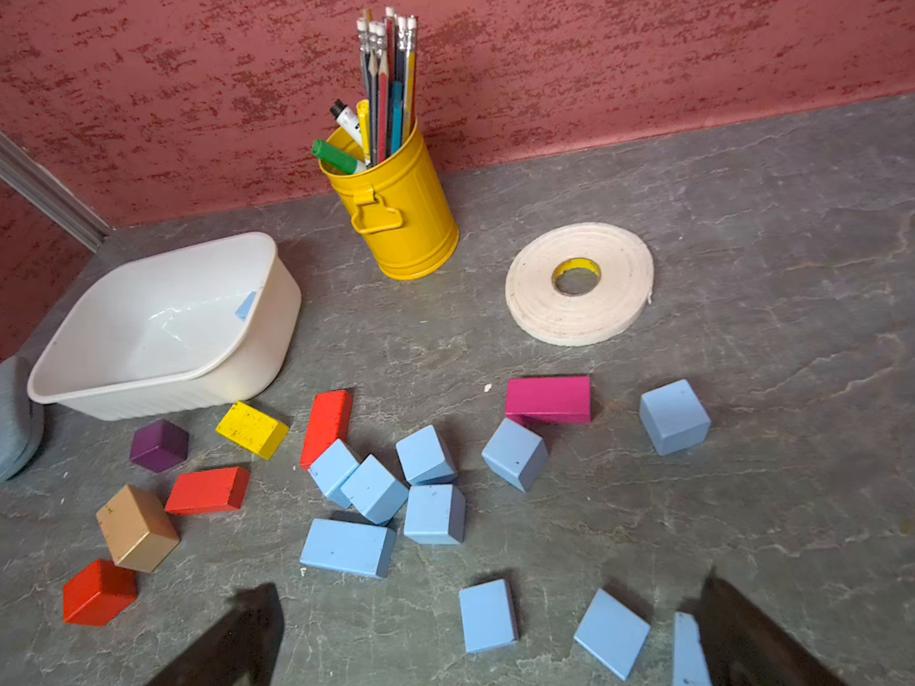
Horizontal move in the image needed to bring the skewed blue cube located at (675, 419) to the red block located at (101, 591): left.
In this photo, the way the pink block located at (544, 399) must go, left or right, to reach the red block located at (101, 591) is left.
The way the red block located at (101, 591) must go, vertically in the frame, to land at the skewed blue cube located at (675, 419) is up.
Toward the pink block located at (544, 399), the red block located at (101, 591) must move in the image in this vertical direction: up.
